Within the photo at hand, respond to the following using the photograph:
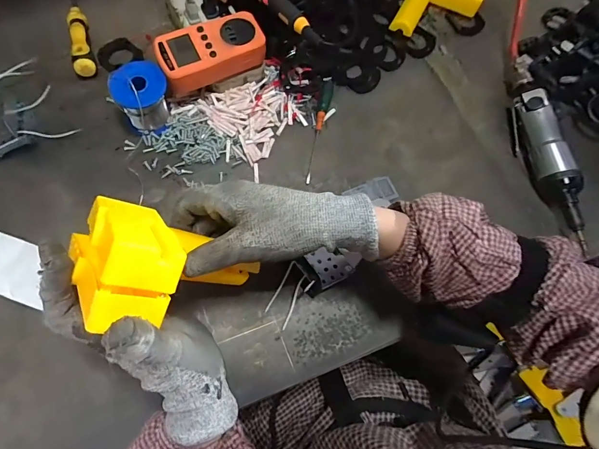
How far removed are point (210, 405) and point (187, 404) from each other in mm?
20

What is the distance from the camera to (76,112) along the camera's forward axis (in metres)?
0.417

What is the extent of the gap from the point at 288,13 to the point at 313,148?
6.14 inches

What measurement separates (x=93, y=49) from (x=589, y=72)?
647 mm

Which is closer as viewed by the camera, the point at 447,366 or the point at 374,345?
the point at 374,345

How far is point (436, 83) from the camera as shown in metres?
0.504

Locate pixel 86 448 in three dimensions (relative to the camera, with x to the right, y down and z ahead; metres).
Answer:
(-0.209, 0.220, 0.320)

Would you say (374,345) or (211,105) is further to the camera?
(211,105)

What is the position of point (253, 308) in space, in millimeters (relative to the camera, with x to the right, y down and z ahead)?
(-52, 93, 380)

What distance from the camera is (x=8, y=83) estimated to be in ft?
1.329

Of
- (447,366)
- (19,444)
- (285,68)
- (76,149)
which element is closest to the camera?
(19,444)

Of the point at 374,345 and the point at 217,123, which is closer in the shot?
the point at 374,345

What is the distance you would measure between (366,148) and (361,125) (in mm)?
37

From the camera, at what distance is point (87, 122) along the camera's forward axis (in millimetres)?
416

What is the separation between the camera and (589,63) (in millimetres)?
478

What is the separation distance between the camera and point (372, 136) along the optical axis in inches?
18.39

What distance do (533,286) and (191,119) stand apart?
394 millimetres

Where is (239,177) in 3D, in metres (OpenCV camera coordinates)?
(-0.076, -0.058, 0.425)

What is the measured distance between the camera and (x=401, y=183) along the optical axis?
0.453m

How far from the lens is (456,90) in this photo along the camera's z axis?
50.5cm

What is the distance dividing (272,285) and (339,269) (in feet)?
0.253

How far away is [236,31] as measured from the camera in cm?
41.2

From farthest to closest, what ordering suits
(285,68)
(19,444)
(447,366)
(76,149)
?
(447,366) → (285,68) → (76,149) → (19,444)
